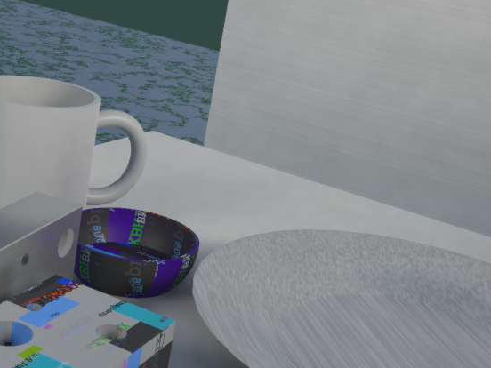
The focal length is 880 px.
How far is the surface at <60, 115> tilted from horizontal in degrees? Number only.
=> 90
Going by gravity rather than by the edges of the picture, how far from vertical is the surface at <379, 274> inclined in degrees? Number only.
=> 68
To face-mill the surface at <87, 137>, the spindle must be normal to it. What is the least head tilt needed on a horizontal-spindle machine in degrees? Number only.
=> 1
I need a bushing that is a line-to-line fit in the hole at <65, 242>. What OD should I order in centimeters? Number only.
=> 1.5
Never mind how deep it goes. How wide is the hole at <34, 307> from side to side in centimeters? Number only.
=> 0.6
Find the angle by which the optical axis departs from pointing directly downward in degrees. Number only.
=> 73
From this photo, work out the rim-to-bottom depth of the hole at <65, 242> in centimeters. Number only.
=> 0.3
